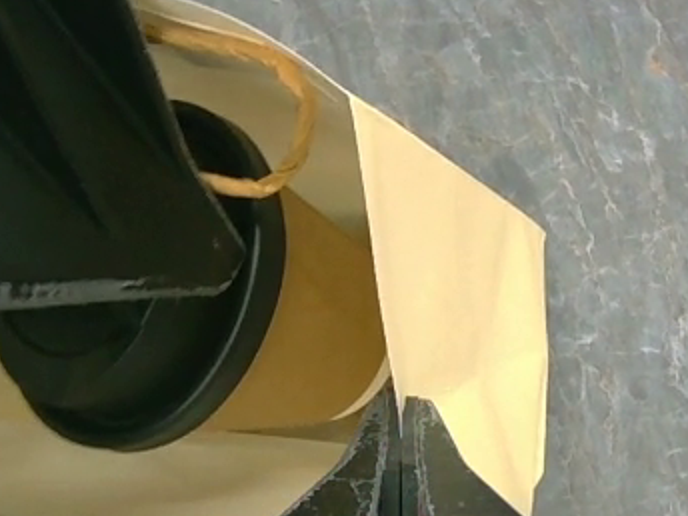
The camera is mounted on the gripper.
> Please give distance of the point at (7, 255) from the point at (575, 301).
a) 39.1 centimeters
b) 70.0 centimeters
a) 39.1 centimeters
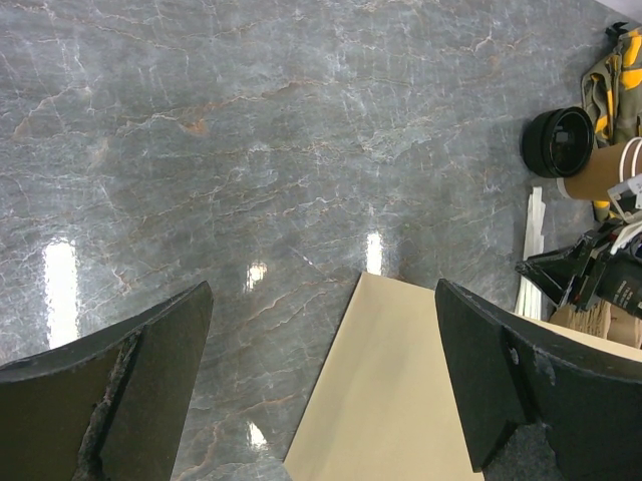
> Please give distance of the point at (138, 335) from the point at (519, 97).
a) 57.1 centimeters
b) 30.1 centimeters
a) 57.1 centimeters
